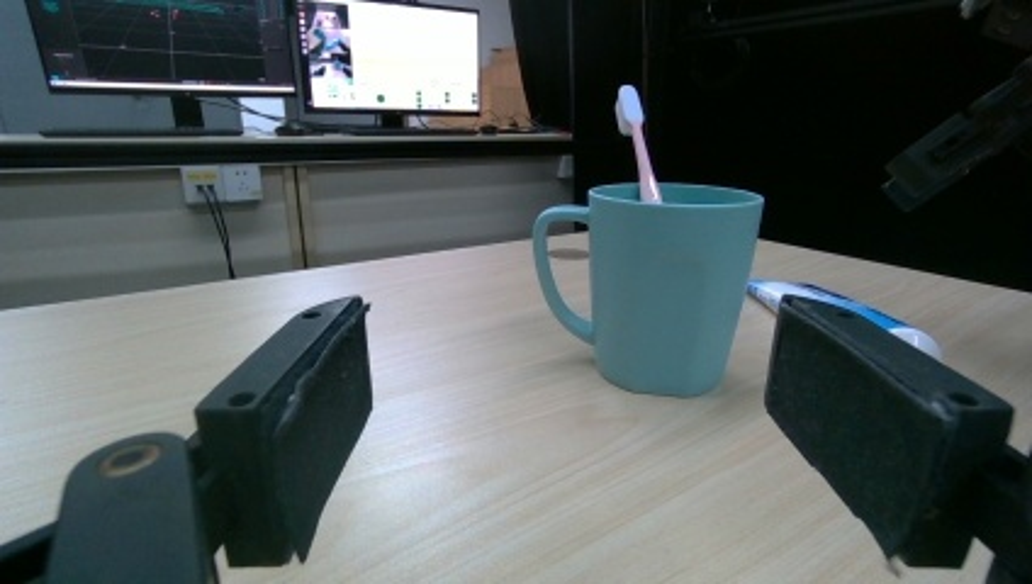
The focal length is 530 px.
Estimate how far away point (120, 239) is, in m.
1.20
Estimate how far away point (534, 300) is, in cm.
42.1
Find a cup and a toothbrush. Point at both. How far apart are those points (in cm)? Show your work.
Cup: pixel (672, 249), depth ≈ 24.1 cm
Toothbrush: pixel (629, 103), depth ≈ 32.5 cm
Gap in the image plane ≈ 9.7 cm
Depth gap = 32.5 − 24.1 = 8.4 cm
Straight-line distance = √(gap in the image plane² + depth gap²) = √(9.7² + 8.4²) = 12.8 cm
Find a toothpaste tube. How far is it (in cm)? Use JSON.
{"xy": [767, 290], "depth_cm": 40.1}
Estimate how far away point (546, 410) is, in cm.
26.2
